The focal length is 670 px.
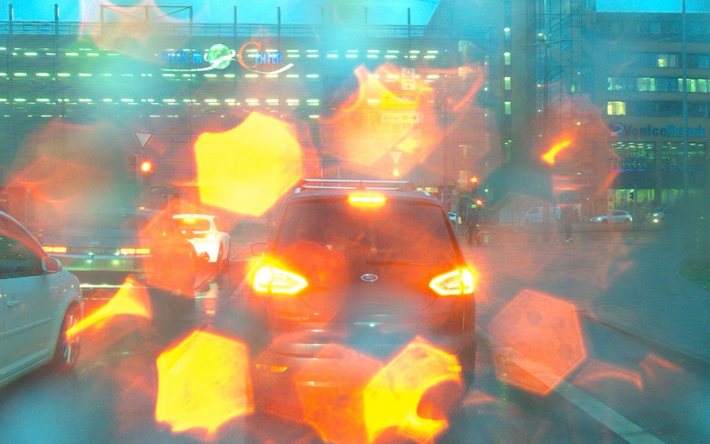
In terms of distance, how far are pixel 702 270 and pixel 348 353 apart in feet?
41.8

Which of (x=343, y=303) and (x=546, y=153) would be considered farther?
(x=546, y=153)

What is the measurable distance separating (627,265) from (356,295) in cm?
1327

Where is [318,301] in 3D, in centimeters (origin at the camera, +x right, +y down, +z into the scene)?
(-26, 53, 470)

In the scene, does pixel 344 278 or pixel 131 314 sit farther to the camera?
pixel 131 314

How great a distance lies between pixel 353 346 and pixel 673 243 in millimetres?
21777

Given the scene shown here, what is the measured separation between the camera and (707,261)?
54.4 ft

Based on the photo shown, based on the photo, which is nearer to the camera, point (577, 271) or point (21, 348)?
point (21, 348)

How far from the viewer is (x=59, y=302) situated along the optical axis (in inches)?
239

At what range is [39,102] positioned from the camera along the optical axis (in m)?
79.7

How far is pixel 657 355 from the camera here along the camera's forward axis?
304 inches

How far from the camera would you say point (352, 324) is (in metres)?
4.66

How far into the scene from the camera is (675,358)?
24.7 feet

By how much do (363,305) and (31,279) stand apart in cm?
286

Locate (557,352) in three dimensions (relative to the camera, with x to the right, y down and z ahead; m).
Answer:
(2.36, 1.45, 7.79)

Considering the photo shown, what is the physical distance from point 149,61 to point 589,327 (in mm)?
20687

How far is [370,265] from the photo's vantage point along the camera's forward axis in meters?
4.75

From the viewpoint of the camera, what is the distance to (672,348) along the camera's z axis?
7.73 metres

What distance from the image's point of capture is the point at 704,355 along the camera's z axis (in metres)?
7.20

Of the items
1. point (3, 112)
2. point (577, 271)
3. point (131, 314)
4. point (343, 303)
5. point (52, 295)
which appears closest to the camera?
point (343, 303)

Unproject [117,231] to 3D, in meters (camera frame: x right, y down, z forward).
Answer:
(-3.52, 0.13, 9.86)

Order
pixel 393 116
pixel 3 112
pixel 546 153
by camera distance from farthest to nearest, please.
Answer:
pixel 3 112
pixel 546 153
pixel 393 116

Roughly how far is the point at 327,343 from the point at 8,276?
2.54m
